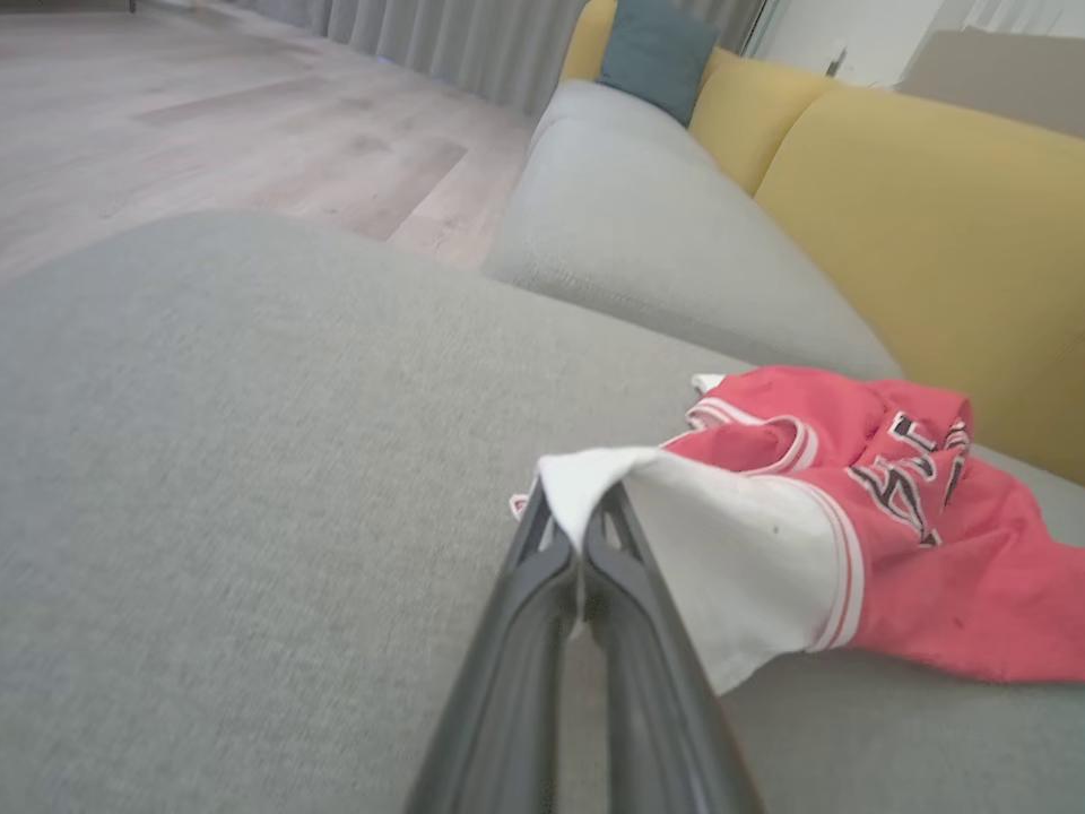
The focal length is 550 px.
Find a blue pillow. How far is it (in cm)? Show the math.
Location: (659, 46)
Endpoints: (608, 41), (703, 72)
Size in pixels = sqrt((703 - 608)^2 + (72 - 41)^2) = 100 px
True size ≈ 43.6 cm
Distance from the camera = focal length * true size / size in pixels = 550 * 43.6 / 100 = 239.8 cm
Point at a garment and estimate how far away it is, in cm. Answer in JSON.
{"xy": [980, 606], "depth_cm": 27.1}
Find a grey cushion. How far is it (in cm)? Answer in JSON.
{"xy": [201, 442], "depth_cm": 21.1}
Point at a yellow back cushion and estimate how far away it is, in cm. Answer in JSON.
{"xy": [1066, 278], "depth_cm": 59.7}
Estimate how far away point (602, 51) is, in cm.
238.9
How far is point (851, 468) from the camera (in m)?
0.254
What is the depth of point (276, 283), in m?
0.317
